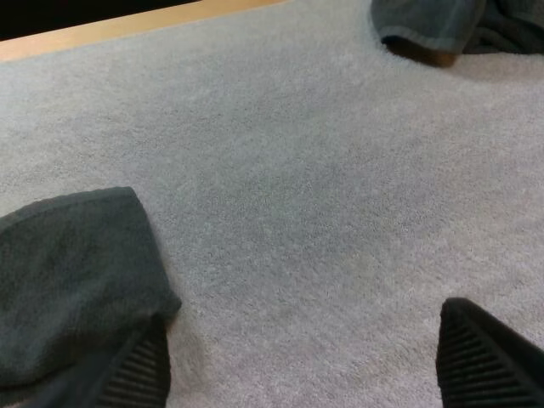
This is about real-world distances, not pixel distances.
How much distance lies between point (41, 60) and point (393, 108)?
1.354 ft

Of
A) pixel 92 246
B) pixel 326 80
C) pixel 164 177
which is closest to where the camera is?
pixel 92 246

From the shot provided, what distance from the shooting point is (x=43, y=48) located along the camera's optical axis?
0.633 m

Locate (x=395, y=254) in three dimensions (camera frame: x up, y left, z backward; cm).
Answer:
(-3.2, -8.8, -40.7)

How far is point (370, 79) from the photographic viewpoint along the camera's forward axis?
57.7 cm

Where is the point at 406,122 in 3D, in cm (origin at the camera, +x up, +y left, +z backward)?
(9.1, -12.4, -52.1)

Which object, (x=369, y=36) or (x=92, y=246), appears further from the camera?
(x=369, y=36)

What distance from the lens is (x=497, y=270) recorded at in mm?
391

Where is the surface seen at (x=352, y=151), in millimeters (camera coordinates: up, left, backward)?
(59, -66, -493)

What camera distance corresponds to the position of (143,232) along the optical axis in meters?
0.367

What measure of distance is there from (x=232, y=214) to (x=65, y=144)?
193 millimetres

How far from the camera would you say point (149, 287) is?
1.104ft

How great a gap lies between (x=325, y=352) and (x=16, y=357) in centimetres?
19.0

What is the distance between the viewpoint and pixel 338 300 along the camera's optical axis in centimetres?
38.0

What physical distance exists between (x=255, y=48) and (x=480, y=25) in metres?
0.261

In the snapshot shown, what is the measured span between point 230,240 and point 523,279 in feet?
0.737

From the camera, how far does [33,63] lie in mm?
610

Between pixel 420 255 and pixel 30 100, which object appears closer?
pixel 420 255

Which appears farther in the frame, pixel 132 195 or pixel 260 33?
pixel 260 33

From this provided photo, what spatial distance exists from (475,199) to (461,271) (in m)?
0.079

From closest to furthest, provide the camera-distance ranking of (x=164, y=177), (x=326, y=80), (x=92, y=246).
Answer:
(x=92, y=246) < (x=164, y=177) < (x=326, y=80)

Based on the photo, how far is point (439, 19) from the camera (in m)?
0.584

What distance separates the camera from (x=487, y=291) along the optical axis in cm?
38.1
